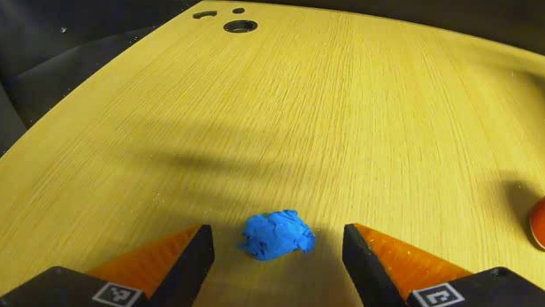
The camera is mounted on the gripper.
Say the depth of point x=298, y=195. ~0.197m.
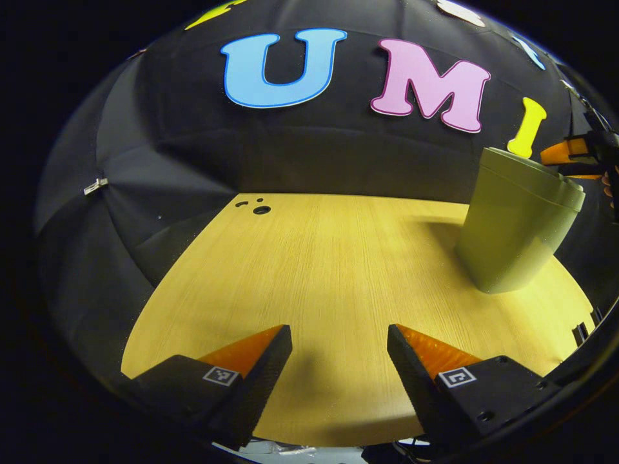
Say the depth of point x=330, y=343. ~0.254m.
